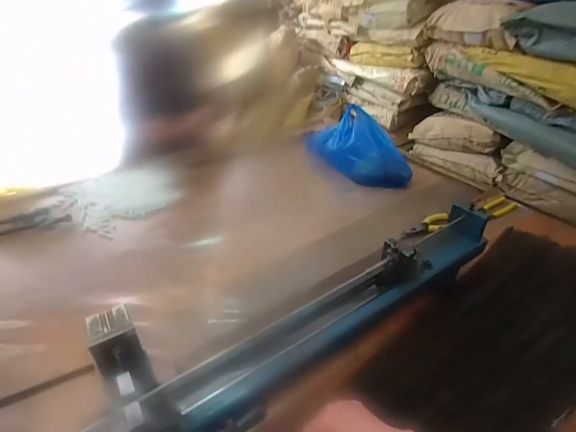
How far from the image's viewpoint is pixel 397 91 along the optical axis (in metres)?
1.780

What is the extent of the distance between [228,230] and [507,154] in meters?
1.272

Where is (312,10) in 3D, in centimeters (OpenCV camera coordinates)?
(14.2, -120.5, 200.9)

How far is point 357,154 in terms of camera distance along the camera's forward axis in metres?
1.049

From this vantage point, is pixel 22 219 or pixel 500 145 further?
pixel 500 145

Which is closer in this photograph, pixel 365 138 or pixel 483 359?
pixel 483 359

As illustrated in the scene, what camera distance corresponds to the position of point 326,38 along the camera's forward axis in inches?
80.19

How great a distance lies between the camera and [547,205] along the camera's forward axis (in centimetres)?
150.8

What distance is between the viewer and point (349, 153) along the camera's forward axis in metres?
1.064

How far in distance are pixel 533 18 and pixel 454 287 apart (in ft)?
3.484

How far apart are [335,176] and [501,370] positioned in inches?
26.76

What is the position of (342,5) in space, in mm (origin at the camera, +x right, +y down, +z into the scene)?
(288, -1123, 1829)

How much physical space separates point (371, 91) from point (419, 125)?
344 millimetres

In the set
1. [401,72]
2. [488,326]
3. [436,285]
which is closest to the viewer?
[488,326]

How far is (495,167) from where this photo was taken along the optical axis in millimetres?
1574

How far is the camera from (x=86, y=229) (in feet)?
2.859

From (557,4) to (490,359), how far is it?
118.8 cm

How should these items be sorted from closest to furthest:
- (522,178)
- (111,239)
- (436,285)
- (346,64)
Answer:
(436,285)
(111,239)
(522,178)
(346,64)

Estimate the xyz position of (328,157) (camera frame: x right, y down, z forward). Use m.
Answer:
(0.132, -0.192, 1.125)

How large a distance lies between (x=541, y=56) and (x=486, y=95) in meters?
0.279

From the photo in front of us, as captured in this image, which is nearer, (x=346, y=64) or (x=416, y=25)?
(x=416, y=25)

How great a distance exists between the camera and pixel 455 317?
0.736 metres

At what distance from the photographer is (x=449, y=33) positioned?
4.727ft
